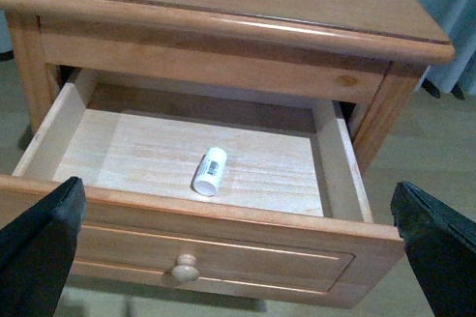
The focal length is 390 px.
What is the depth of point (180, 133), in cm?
52.8
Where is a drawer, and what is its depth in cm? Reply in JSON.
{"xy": [286, 232], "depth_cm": 31.9}
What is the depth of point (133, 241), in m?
0.344
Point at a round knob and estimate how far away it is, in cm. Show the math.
Position in the image: (184, 271)
Edge pixels: (185, 254), (185, 281)
Apparent size = 281 - 254 = 27 px
Real size: about 2.4 cm
Distance from the camera = focal length * real size / apparent size = 390 * 2.4 / 27 = 34.7 cm
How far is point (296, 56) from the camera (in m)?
0.414
